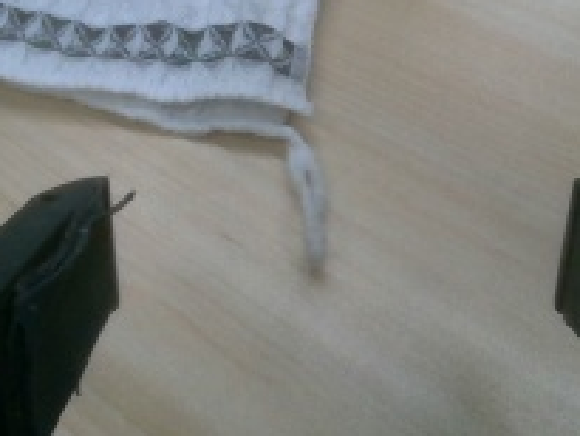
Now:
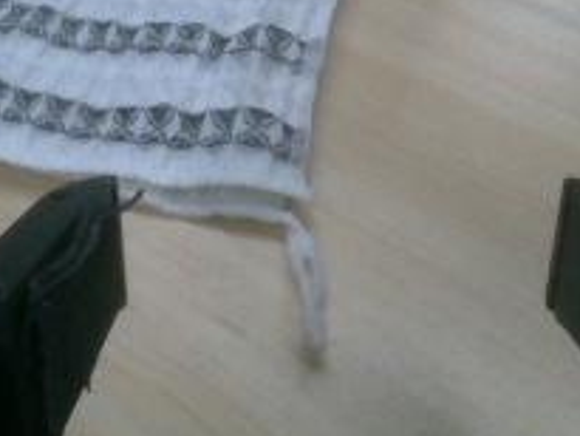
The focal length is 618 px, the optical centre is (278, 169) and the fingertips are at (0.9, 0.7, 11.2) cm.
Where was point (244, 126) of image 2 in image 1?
[243, 40]
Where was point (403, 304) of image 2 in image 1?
[405, 216]
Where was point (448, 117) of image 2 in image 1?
[453, 37]
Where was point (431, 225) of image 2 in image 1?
[434, 140]
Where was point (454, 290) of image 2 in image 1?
[457, 203]
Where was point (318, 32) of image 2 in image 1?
out of view
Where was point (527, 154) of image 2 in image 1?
[534, 74]
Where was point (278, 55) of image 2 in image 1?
out of view
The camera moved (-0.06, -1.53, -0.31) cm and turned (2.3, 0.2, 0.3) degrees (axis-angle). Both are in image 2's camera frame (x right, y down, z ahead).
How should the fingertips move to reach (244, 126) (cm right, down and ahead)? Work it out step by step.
Match in image 1: (243, 40)
Lens distortion: small
Without the rotation = (243, 40) rotated by (-2.3, -0.2, -0.3) degrees = (241, 66)
Shift in y = 66 - 126 = -60 px
Pixels from centre = 66 - 169 = -103 px
Depth = (focal length × move down - pixels from centre × move ahead) / shift = (618 × (-1.53) - (-103) × (-0.31)) / (-60) = (-945.54 - 31.93) / (-60) = -977.47 / (-60) = 16.3 cm
Right of the camera = (x - centre x) × depth / focal length = (244 - 278) × 16.3 / 618 = -0.9 cm
Down from the camera = (y - centre y) × depth / focal length = (126 - 169) × 16.3 / 618 = -1.1 cm
From the fingertips = (right, down, depth) - fingertips = (-0.9, -1.1, 16.3) - (0.9, 0.7, 11.2) = (-1.8, -1.8, 5.1) cm
Would closing now pinch that exact spot? no
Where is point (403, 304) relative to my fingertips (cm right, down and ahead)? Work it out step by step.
Match in image 1: (405, 216)
Lens distortion: small
Without the rotation = (405, 216) rotated by (-2.3, -0.2, -0.3) degrees = (404, 240)
Shift in y = 240 - 304 = -64 px
Pixels from centre = 240 - 169 = 71 px
Depth = (focal length × move down - pixels from centre × move ahead) / shift = (618 × (-1.53) - 71 × (-0.31)) / (-64) = (-945.54 - (-22.01)) / (-64) = -923.53 / (-64) = 14.4 cm
Right of the camera = (x - centre x) × depth / focal length = (403 - 278) × 14.4 / 618 = 2.9 cm
Down from the camera = (y - centre y) × depth / focal length = (304 - 169) × 14.4 / 618 = 3.1 cm
From the fingertips = (right, down, depth) - fingertips = (2.9, 3.1, 14.4) - (0.9, 0.7, 11.2) = (2.0, 2.4, 3.2) cm
Would closing now pinch that exact spot? no
